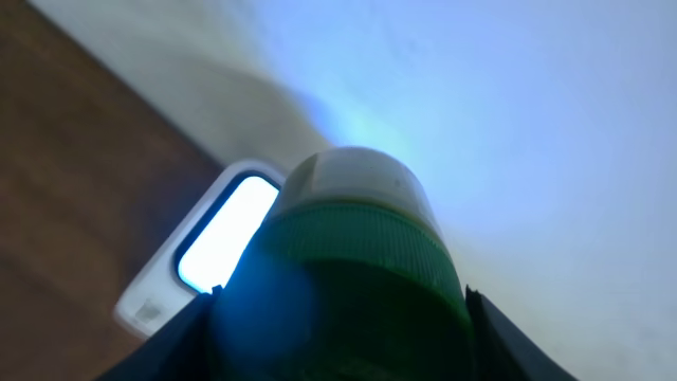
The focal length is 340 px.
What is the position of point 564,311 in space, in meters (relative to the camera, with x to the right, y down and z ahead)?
(0.168, 0.090, 0.250)

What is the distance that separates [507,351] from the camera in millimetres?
65

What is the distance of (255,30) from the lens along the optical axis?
210 millimetres

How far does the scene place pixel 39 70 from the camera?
0.269 m

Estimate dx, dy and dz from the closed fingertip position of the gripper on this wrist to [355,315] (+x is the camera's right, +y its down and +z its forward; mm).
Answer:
(4, -9, -25)

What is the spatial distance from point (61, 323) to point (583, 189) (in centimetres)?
32.0

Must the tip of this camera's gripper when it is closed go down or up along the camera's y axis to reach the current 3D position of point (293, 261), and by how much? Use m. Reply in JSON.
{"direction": "up", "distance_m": 0.020}

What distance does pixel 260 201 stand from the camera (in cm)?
23.0

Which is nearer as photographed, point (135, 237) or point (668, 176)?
point (668, 176)

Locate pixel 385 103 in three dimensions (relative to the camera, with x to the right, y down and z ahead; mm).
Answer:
(30, -51, 204)

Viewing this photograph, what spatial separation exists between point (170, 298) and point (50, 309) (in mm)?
86

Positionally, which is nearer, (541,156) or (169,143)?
(541,156)

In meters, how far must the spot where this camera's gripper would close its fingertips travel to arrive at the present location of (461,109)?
0.138

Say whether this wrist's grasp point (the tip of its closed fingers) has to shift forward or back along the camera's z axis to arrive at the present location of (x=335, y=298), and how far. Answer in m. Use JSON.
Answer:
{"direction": "back", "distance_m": 0.025}

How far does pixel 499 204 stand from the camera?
0.215m

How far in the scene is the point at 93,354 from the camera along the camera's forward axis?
0.709 feet

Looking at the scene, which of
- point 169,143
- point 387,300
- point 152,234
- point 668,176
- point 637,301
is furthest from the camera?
point 169,143

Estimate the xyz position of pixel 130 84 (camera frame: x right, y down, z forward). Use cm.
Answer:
(-18.2, -9.3, 30.2)

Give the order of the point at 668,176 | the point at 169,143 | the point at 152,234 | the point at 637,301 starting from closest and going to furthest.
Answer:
1. the point at 668,176
2. the point at 637,301
3. the point at 152,234
4. the point at 169,143

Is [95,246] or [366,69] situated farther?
[95,246]

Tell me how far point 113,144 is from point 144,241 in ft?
0.280

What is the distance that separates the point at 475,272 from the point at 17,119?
36.0 cm

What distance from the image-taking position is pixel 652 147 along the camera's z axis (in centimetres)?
15.7

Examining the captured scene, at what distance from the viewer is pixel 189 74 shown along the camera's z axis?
26.3 centimetres

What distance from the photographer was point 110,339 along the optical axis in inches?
8.81

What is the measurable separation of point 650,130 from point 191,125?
1.010 ft
